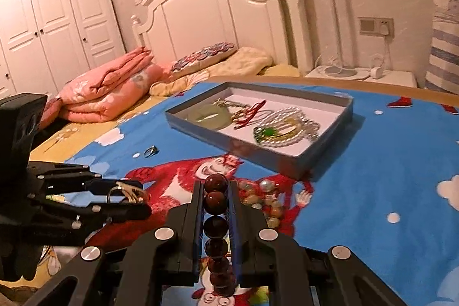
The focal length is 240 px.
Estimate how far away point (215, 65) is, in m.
1.122
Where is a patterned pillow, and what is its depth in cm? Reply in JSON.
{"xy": [210, 55], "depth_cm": 113.4}
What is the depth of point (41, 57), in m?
1.727
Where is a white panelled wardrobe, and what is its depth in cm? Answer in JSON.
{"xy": [42, 24], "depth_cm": 164.7}
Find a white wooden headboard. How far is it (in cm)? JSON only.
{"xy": [207, 5], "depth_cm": 133.2}
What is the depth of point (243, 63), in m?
1.126
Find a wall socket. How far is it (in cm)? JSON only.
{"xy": [371, 25], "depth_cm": 81.4}
